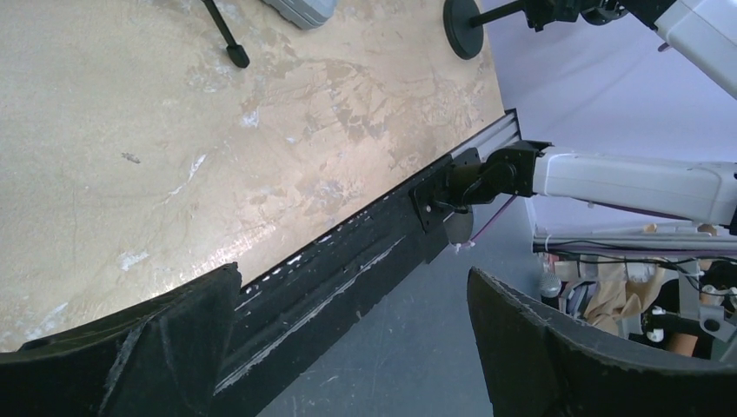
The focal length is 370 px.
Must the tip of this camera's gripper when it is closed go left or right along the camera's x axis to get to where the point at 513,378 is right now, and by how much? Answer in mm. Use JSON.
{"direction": "right", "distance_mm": 45}

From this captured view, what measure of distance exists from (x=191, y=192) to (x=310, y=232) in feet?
0.428

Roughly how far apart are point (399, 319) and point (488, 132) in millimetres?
401

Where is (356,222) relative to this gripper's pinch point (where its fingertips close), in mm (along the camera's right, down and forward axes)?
(-13, -11, 305)

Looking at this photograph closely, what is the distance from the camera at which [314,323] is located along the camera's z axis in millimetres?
398

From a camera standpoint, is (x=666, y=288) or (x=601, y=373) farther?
(x=666, y=288)

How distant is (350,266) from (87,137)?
27.7 centimetres

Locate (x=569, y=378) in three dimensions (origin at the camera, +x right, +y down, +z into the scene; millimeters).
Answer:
(38, 32, 72)

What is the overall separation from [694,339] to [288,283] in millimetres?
1406

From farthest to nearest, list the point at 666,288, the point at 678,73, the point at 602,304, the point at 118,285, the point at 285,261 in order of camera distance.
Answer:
the point at 666,288 > the point at 602,304 > the point at 678,73 > the point at 285,261 > the point at 118,285

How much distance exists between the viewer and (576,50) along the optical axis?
0.656 meters

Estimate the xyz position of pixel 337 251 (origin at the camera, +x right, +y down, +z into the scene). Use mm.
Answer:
(-42, 46, 429)

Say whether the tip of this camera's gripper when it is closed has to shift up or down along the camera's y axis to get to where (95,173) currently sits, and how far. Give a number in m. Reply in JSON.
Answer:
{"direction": "up", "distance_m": 0.052}

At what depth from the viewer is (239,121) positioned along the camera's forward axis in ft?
1.148

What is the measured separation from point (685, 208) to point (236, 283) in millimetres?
447

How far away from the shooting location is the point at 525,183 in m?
0.475

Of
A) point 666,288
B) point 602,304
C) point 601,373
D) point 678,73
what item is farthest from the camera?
point 666,288

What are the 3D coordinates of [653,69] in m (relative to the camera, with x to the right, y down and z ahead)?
(0.453, -0.232, 0.599)

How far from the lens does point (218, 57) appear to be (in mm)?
336

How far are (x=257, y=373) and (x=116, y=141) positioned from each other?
234 millimetres

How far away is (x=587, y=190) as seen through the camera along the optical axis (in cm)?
44.1

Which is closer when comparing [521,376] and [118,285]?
[521,376]

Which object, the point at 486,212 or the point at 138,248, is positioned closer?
the point at 138,248

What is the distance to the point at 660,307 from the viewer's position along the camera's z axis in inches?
46.15

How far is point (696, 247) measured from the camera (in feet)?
2.107

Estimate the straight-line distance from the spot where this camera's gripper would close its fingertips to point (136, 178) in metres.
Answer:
0.231

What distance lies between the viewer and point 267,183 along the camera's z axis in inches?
14.57
